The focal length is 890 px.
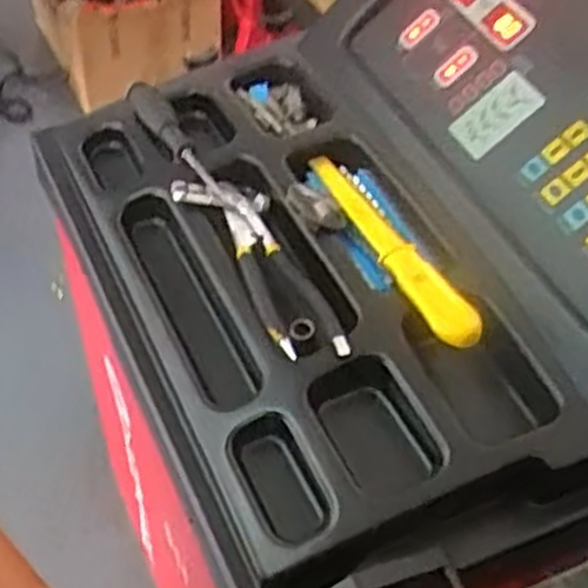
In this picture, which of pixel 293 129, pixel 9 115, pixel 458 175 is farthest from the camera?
pixel 9 115

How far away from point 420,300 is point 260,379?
13.9 centimetres

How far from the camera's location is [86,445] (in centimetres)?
182.6

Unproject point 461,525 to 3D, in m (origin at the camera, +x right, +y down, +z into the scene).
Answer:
(0.124, 0.172, 0.660)

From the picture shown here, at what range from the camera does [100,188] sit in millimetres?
848

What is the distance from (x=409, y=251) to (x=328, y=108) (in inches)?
8.52

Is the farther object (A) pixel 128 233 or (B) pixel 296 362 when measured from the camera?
(A) pixel 128 233

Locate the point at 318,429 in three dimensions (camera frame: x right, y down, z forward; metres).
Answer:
(0.018, 0.103, 0.666)

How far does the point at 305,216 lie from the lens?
0.761 meters

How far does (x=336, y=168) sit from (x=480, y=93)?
14.0cm

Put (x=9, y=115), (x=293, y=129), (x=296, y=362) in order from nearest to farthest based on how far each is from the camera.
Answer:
(x=296, y=362), (x=293, y=129), (x=9, y=115)

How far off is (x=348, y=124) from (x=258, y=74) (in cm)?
16.6

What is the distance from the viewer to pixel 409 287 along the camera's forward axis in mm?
710

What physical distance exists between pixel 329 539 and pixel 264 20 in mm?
1608

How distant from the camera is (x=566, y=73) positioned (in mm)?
774

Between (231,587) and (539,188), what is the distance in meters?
0.401

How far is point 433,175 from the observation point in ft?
2.653

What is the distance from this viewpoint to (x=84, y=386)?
1.804 metres

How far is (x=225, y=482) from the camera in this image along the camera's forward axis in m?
0.658

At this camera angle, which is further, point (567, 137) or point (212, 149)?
point (212, 149)

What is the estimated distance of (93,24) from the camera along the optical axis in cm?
210.2

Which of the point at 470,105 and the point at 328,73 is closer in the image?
the point at 470,105

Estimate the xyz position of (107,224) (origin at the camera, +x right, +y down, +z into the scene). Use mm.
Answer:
(-179, -66, 843)
